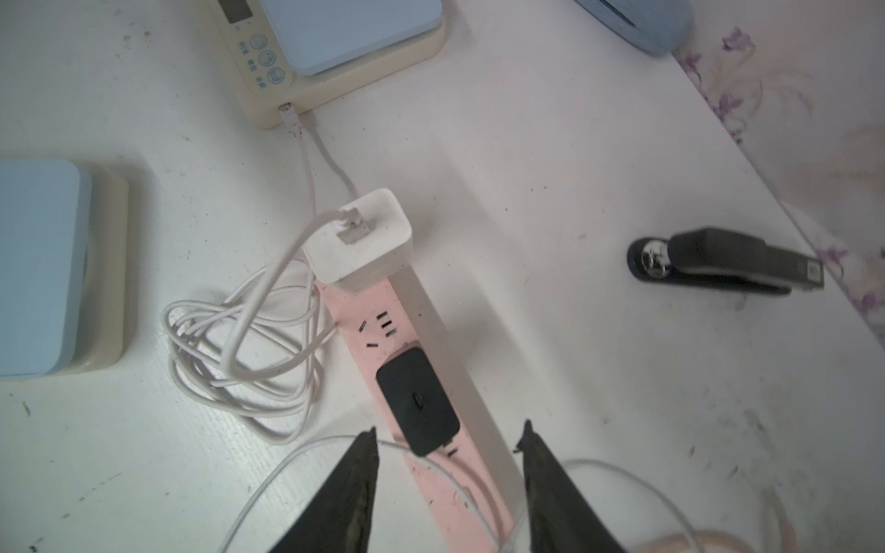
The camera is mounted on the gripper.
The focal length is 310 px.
To crop away whatever lies beyond the black charger at [415, 397], on the side opposite the black stapler at [727, 263], which edge of the image would you trim, right or left? left
Someone named the side of the black charger at [415, 397] that the black stapler at [727, 263] is on and got it right. Which side did they name, right or left? right
